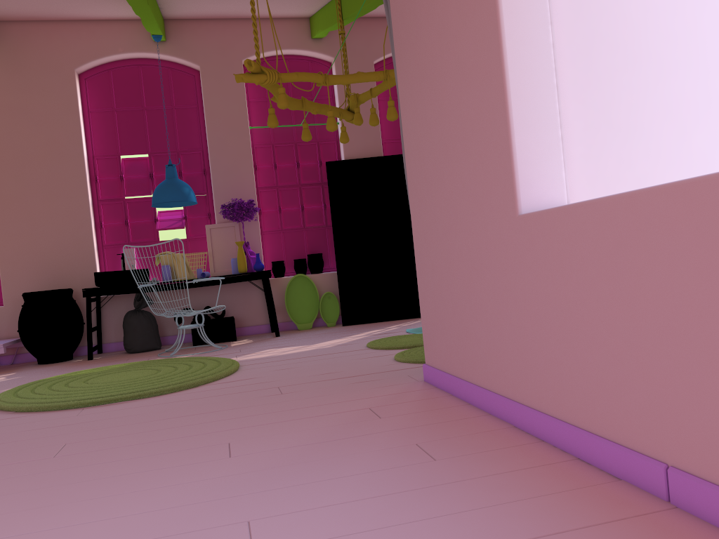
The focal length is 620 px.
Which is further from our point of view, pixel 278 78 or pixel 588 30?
pixel 278 78

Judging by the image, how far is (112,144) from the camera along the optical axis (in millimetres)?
7987

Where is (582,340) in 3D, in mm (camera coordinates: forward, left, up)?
(2204, -789, -224)

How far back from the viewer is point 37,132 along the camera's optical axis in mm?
7586

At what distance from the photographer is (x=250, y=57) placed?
820cm

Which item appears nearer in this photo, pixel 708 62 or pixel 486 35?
pixel 486 35

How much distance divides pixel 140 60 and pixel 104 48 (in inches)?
18.0

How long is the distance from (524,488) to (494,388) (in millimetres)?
945

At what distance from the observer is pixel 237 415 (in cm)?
353

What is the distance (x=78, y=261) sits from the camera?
769 centimetres

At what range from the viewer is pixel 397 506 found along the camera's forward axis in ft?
6.59

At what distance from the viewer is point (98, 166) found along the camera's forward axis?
26.1ft

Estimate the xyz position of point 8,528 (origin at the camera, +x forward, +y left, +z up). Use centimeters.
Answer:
(216, 122, -87)

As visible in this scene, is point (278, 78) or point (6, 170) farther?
point (6, 170)

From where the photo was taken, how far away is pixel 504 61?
2.56 meters

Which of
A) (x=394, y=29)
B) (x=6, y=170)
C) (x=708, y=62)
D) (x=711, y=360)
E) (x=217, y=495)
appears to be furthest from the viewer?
(x=6, y=170)

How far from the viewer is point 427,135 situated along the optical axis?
3496 mm

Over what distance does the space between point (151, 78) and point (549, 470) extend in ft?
24.7

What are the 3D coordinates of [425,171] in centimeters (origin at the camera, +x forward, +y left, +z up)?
(359, -38, 61)

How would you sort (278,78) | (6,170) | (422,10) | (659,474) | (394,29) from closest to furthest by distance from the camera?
(659,474)
(422,10)
(394,29)
(278,78)
(6,170)

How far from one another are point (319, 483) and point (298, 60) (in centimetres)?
729

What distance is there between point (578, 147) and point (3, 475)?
296 cm

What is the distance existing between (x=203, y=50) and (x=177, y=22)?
0.46m
